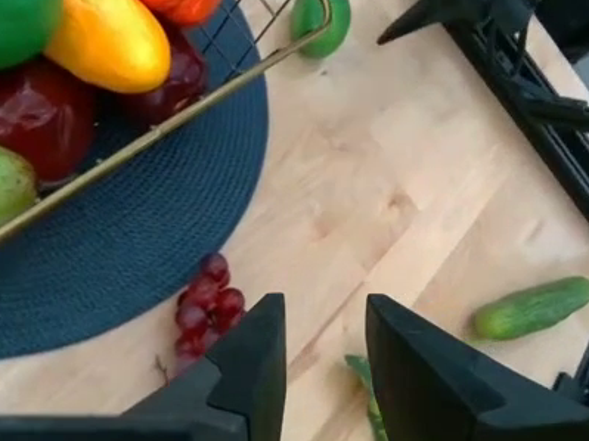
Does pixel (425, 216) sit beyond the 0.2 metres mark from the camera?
yes
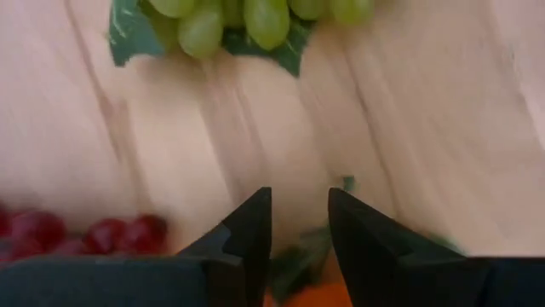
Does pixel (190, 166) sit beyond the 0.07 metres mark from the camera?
yes
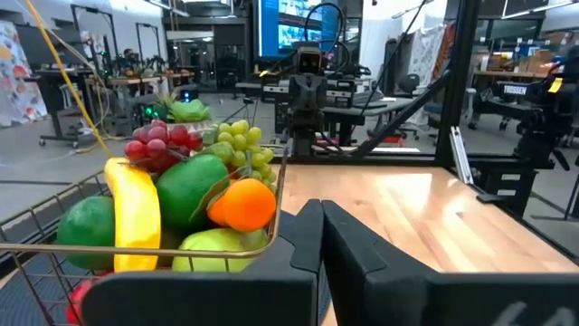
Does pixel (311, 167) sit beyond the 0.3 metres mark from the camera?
yes
